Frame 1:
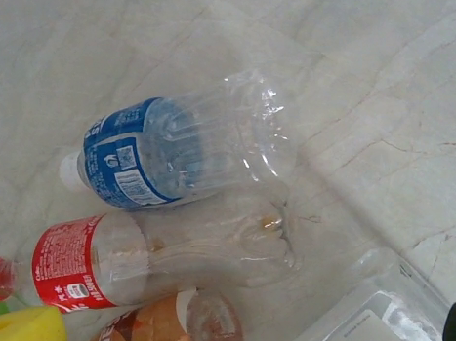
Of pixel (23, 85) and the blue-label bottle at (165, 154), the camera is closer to the blue-label bottle at (165, 154).
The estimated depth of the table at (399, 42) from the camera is 9 inches.
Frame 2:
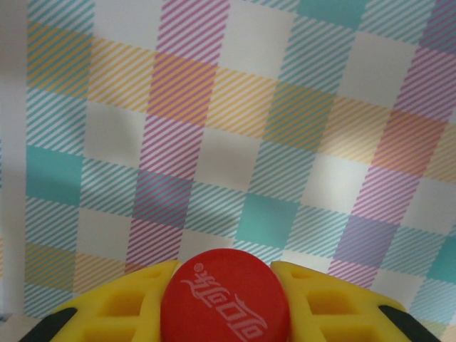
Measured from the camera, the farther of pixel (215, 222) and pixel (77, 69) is pixel (215, 222).
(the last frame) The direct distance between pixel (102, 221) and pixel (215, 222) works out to 7 inches.
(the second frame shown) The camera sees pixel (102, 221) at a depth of 18 inches.
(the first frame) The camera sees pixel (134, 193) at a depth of 9 inches.
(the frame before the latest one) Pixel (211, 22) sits 11 inches from the camera.
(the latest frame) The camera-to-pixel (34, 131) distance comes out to 16 inches.
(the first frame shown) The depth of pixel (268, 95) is 8 inches.
